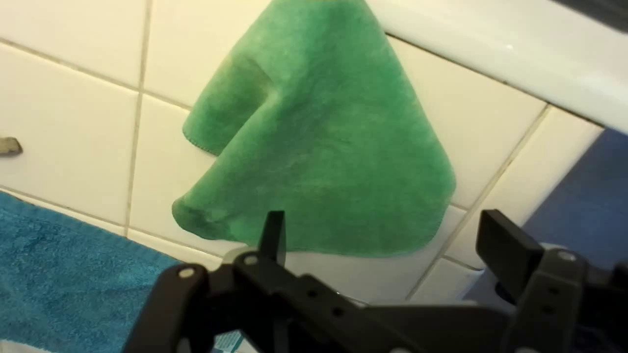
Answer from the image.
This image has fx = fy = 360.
> What depth does the camera see the green cloth @ (324, 147) at, in millimeters?
220 mm
> What is the distance between the camera and the point at (104, 52), in millimeters?
213 mm
> How far is the point at (447, 156) from me, looking through this camera, in millimeters?
226 mm
